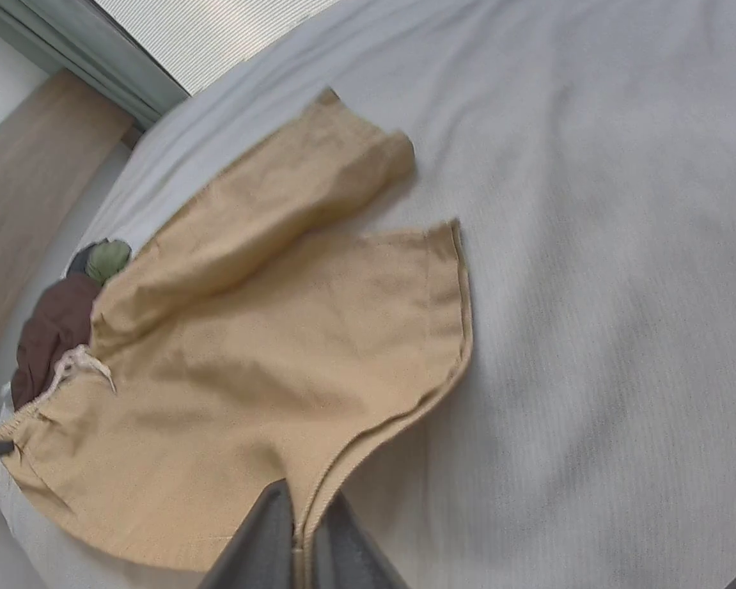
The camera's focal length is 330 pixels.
Prompt: For the surface at (160, 63) and the surface at (456, 107), whose distance to the camera is larger? Answer in a sentence.
Response: Checking the surface at (160, 63) against the surface at (456, 107), the farther from the camera turns out to be the surface at (160, 63).

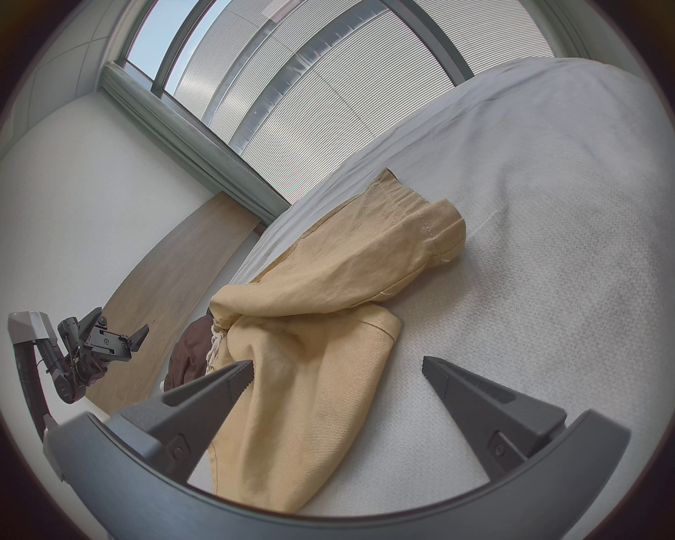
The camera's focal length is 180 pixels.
Prompt: For the surface at (225, 255) and the surface at (449, 238), whose distance to the camera is larger? Answer in a sentence.
Response: Checking the surface at (225, 255) against the surface at (449, 238), the farther from the camera turns out to be the surface at (225, 255).

